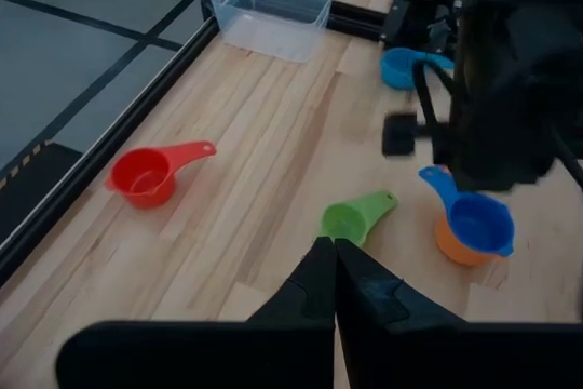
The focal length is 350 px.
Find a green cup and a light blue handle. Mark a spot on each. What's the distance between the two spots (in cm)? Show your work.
Green cup: pixel (351, 216), depth: about 45.5 cm
Light blue handle: pixel (432, 174), depth: about 45.8 cm
Offset in the image plane: about 12.0 cm
Depth offset = 45.8 - 45.5 = 0.3 cm
Distance = sqrt(offset in the image plane^2 + depth offset^2) = sqrt(12.0^2 + 0.3^2) = 12.0 cm
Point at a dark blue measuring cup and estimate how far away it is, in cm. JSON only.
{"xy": [478, 216], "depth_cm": 45.7}
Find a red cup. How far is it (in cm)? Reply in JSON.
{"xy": [143, 174], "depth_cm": 47.9}
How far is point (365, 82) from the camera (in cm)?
62.7
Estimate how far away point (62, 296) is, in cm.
40.2
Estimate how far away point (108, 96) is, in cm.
172.1
